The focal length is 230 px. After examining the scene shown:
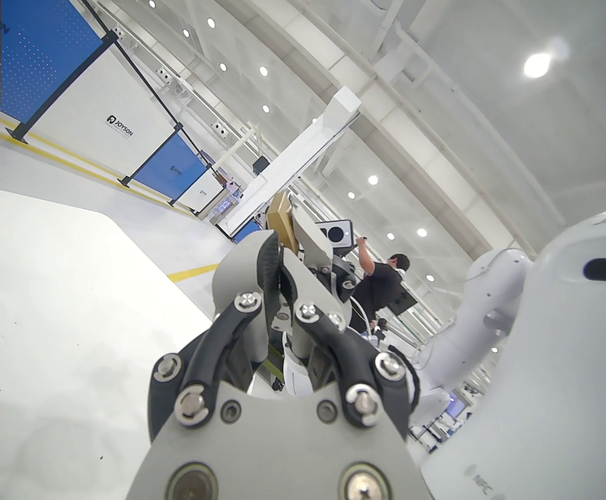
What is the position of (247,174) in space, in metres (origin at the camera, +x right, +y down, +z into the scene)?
(-1.229, -2.488, 7.131)

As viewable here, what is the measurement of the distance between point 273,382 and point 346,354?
7.304 feet

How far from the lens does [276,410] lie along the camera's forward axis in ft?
0.223

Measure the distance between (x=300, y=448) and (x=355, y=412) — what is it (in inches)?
0.73

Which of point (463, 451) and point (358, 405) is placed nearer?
point (358, 405)

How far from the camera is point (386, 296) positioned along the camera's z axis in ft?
5.788

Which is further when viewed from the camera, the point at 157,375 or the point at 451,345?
the point at 451,345

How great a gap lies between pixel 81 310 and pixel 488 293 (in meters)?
0.719

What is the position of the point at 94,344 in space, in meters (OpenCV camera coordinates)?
(-0.258, 0.123, 0.290)

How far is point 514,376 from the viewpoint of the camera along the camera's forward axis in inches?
11.43

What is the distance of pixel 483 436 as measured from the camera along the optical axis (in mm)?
277

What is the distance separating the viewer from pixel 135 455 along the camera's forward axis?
233 mm

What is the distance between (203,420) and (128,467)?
0.906 ft

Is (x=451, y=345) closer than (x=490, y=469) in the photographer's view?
No

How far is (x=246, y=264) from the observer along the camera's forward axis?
118 mm

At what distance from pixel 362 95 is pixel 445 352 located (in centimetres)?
705.7

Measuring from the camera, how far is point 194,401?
0.224 feet

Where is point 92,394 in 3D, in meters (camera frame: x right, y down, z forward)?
(-0.224, 0.163, 0.242)

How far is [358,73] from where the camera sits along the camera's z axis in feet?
18.956

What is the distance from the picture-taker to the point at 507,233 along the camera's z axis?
5.670 m

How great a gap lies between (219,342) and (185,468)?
3.8 cm

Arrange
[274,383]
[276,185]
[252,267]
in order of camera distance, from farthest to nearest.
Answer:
[276,185] > [274,383] > [252,267]

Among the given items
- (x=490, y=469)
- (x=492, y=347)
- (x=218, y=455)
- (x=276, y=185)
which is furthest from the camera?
(x=276, y=185)
